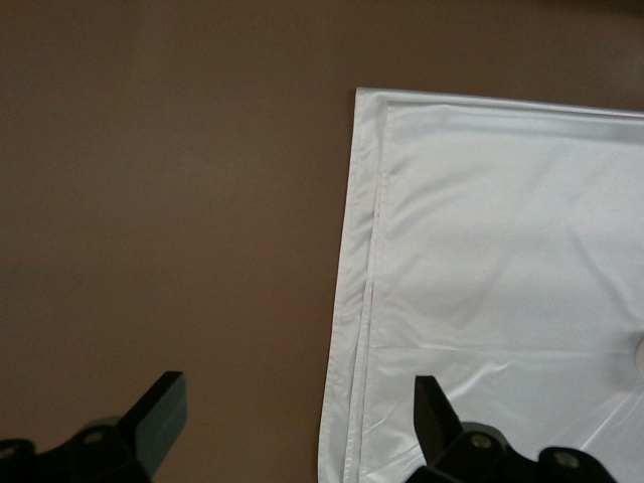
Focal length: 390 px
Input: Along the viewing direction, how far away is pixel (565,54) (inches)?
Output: 21.1in
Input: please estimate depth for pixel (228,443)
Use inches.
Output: 23.7in
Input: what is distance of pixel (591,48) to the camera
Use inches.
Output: 21.1in
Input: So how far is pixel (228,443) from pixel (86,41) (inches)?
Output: 24.4in
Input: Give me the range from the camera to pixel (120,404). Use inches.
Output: 23.3in
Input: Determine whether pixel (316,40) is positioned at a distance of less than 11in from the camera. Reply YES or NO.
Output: NO
